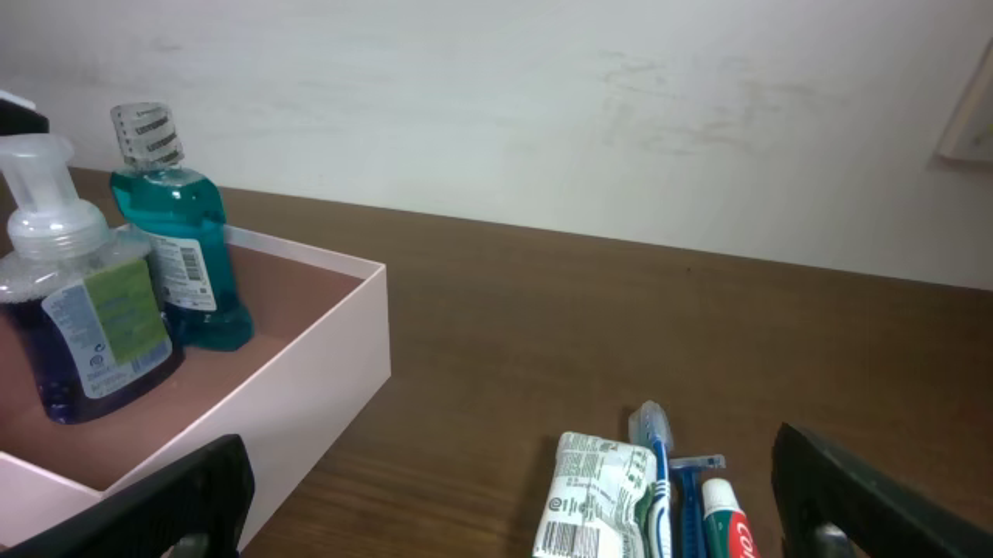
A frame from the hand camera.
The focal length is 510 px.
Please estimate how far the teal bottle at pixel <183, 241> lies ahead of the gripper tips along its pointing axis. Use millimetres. 232 millimetres
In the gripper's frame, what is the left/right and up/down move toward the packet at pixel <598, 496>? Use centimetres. Right 5.2 centimetres; down 13.2 centimetres
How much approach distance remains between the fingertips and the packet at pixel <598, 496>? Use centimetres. 11.0 centimetres
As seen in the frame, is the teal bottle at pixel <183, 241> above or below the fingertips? Above
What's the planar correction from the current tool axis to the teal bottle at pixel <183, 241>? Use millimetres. Left 202 millimetres; down 42 millimetres
